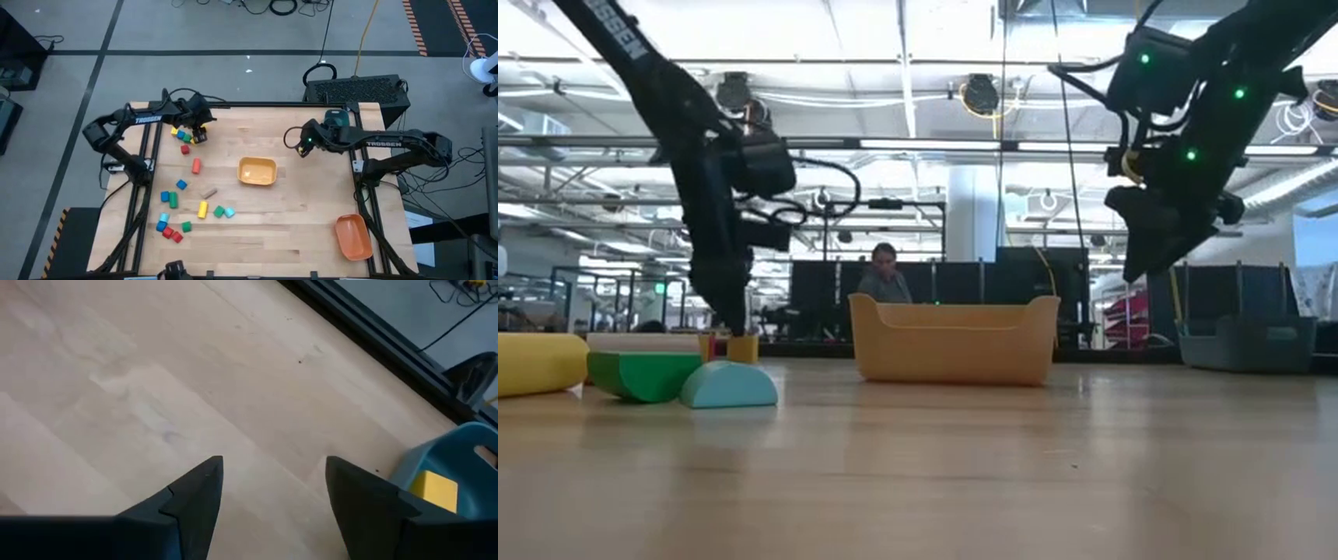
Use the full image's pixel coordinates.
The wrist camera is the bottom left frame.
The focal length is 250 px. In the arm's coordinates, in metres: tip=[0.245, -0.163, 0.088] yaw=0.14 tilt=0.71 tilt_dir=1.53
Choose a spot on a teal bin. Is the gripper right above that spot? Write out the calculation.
Teal bin: at (459, 455)
Where the gripper would land: (245, 483)
Offset right in the picture ≈ 0.187 m
Offset up in the picture ≈ 0.025 m
Picture right, in the arm's axes = (cos(yaw), sin(yaw)) = (cos(0.14), sin(0.14)) = (0.990, 0.140)
Picture up, in the arm's axes = (-sin(yaw), cos(yaw)) = (-0.140, 0.990)
Move = offset right * picture right + offset up * picture up = 0.187 * (0.990, 0.140) + 0.025 * (-0.140, 0.990) = (0.182, 0.051) m
New position = tip + move = (0.245, -0.163) + (0.182, 0.051) = (0.427, -0.112) m
Distance to move = sqrt(0.182^2 + 0.051^2) = 0.189 m
Lined up (within 0.02 m)? 0.189 >= 0.02, so no
